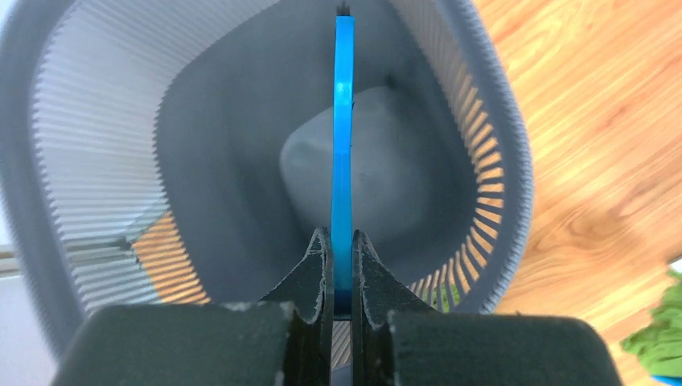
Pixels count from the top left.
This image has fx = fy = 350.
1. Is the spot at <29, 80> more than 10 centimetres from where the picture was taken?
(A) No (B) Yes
(B) Yes
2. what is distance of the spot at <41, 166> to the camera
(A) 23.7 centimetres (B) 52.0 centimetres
(A) 23.7 centimetres
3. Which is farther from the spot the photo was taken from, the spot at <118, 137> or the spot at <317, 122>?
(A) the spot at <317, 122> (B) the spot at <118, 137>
(A) the spot at <317, 122>
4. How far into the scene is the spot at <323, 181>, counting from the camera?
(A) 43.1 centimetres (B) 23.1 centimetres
(A) 43.1 centimetres
